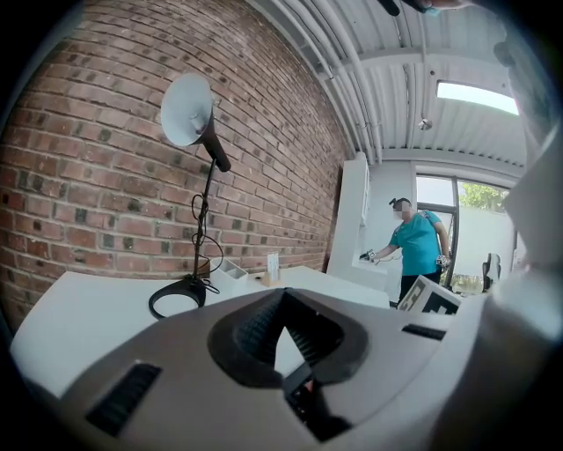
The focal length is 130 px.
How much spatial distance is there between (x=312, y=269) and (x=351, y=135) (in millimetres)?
2200

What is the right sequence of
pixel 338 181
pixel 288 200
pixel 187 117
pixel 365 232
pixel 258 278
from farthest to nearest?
pixel 365 232
pixel 338 181
pixel 288 200
pixel 258 278
pixel 187 117

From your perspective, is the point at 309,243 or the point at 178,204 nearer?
the point at 178,204

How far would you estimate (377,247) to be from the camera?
205.8cm

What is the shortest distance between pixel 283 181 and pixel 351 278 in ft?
3.862

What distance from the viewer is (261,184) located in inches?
25.22

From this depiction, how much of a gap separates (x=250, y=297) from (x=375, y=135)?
7.705ft

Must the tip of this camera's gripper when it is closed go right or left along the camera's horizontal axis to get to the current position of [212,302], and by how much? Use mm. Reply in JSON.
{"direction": "left", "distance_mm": 211}

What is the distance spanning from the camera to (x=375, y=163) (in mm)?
2254

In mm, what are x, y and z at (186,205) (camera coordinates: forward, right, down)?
(394, -330, -64)

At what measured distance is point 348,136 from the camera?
1.788 metres

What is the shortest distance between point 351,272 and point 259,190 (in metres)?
1.218

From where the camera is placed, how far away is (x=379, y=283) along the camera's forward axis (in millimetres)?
1059

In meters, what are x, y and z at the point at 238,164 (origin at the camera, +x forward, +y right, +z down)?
(0.527, -0.187, -0.258)

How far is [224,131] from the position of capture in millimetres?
448

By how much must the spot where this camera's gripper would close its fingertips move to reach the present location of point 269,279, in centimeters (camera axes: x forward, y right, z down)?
(41.8, -6.1, 17.8)

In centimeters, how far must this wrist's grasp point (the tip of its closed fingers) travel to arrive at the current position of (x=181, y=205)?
45.7

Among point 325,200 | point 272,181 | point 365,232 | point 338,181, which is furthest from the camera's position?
point 365,232

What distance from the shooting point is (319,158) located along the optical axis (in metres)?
1.072

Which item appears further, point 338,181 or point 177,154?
point 338,181

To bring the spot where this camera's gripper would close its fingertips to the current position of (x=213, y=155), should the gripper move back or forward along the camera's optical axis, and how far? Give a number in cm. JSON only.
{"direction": "forward", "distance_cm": 23.9}

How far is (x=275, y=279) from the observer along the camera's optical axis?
0.572 m

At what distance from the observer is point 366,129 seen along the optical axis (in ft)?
4.663

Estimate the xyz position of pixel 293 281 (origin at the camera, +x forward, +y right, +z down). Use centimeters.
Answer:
(64.5, 5.6, 29.2)

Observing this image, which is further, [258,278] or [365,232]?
[365,232]

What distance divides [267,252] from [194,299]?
0.461m

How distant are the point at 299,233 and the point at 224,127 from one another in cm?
78.5
